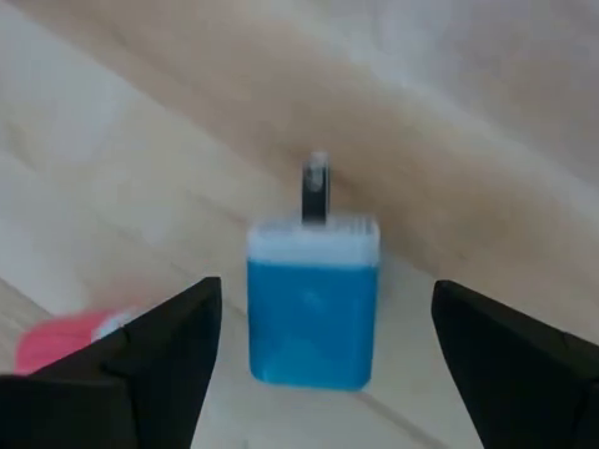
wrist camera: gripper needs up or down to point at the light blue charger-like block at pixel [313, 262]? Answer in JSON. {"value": "up"}
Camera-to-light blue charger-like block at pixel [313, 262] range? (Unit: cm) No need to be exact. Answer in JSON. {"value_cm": 10}
